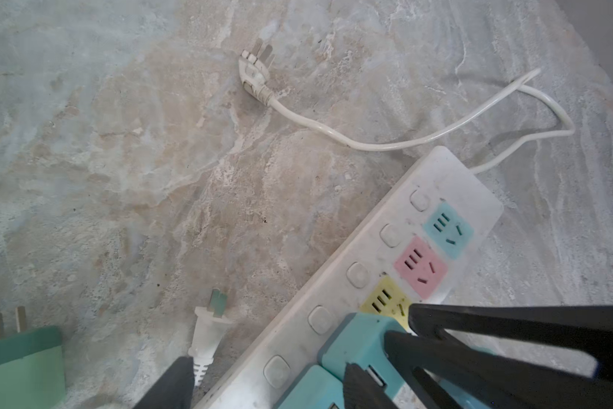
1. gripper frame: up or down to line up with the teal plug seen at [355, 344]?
down
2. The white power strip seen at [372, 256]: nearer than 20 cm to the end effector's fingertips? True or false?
true
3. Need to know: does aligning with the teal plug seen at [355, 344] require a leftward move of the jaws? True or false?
false
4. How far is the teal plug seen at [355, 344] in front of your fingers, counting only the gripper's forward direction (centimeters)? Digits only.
2.8
